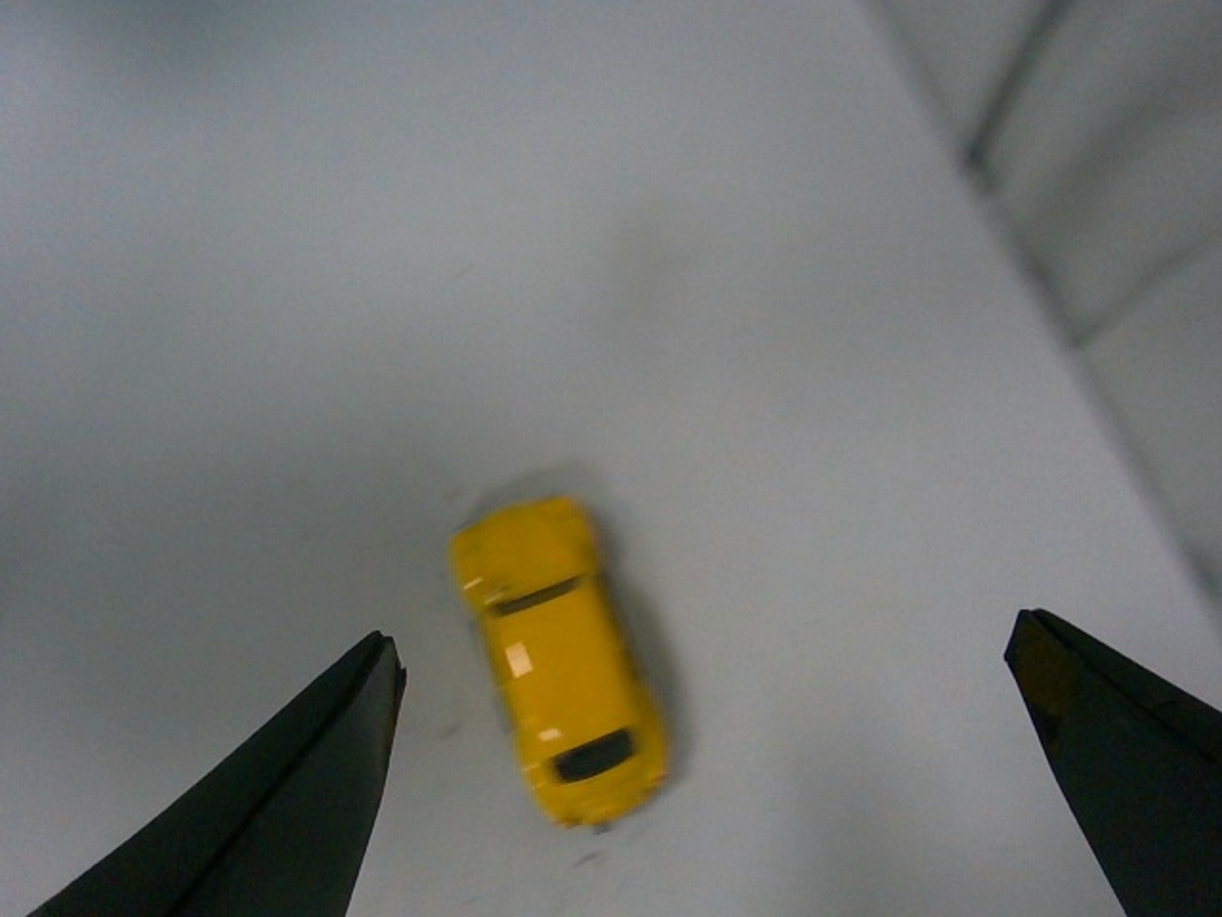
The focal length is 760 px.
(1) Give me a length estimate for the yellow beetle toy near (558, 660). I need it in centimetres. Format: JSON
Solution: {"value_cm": 10.7}
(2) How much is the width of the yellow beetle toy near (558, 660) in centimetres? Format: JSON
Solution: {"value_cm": 4.3}
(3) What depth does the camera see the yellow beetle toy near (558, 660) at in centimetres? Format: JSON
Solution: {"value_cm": 24.4}
